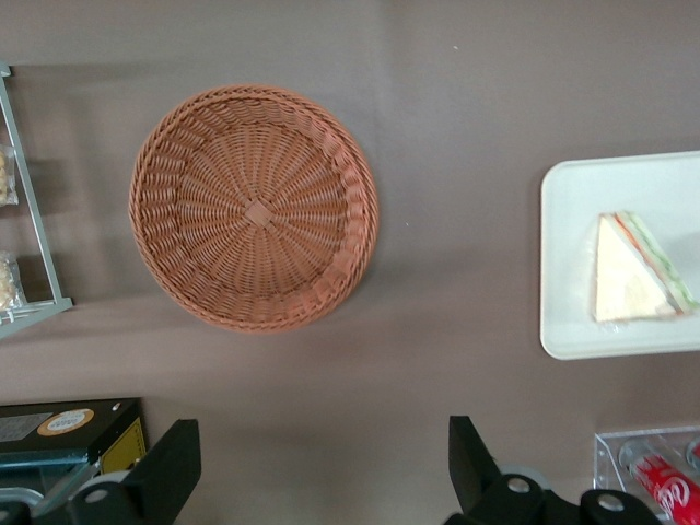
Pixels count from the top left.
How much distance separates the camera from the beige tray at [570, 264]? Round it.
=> The camera is 0.56 meters from the beige tray at [570, 264].
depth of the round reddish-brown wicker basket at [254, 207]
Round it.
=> I'd estimate 0.54 meters.
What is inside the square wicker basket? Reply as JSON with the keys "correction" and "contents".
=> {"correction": "The wicker basket is round, not square.", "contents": "nothing, it is empty"}
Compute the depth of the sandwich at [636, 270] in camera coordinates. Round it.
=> Roughly 0.56 meters from the viewpoint.
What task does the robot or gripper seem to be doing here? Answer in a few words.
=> Probably moving food items between containers
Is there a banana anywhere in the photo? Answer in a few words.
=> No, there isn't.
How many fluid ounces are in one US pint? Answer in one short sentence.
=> One US pint contains 16 US fluid ounces.
